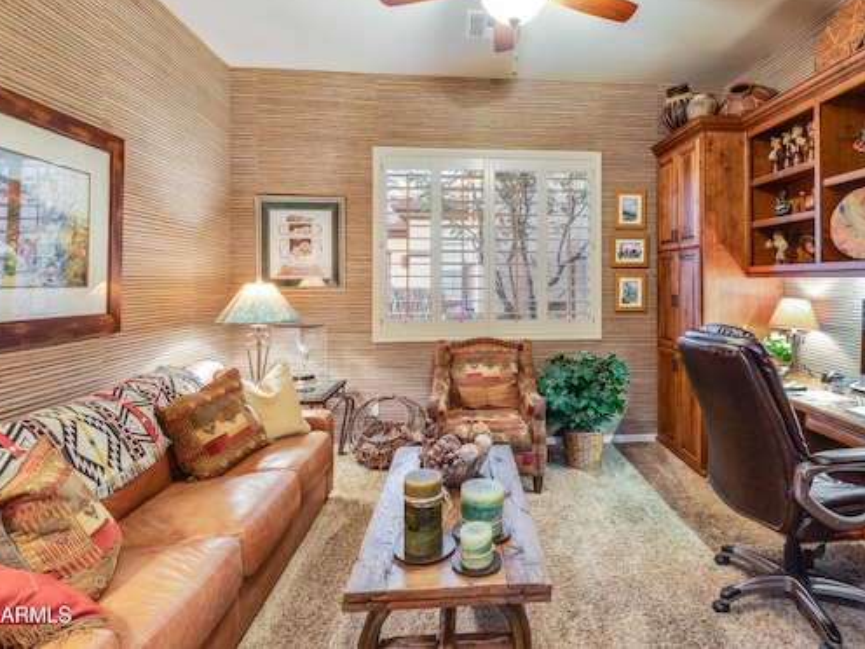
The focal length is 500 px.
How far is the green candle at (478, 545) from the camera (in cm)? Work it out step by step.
Endpoints: (475, 520), (475, 571)
Real span ≈ 15.0 cm
Span in the image = 571 - 520 = 51 px
Depth = focal length * real span / span in the image = 500 * 15.0 / 51 = 147.1 cm
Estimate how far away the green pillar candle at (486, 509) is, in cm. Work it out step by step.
Endpoints: (497, 480), (497, 542)
Real span ≈ 20.3 cm
Span in the image = 542 - 480 = 62 px
Depth = focal length * real span / span in the image = 500 * 20.3 / 62 = 163.7 cm
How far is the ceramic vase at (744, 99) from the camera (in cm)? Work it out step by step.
Endpoints: (723, 94), (777, 94)
Real span ≈ 36.6 cm
Span in the image = 777 - 723 = 54 px
Depth = focal length * real span / span in the image = 500 * 36.6 / 54 = 338.9 cm
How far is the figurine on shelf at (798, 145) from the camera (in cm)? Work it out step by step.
Endpoints: (798, 123), (798, 164)
Real span ≈ 24.8 cm
Span in the image = 164 - 123 = 41 px
Depth = focal length * real span / span in the image = 500 * 24.8 / 41 = 302.4 cm
